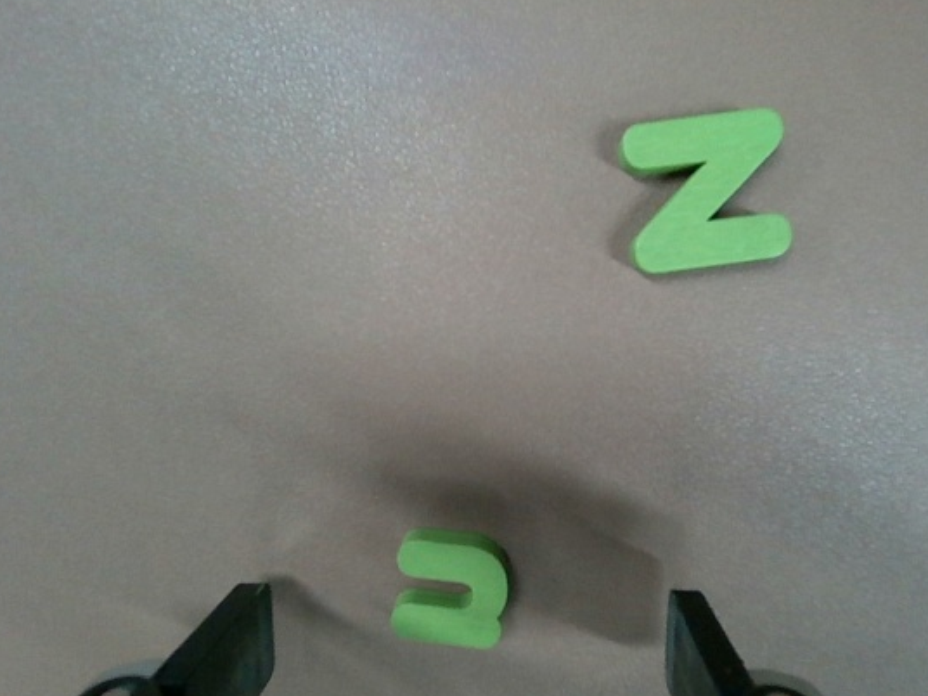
1. Give me the range from the camera to the small green letter near (487,587). A rough figure will do.
Estimated at 15 centimetres.
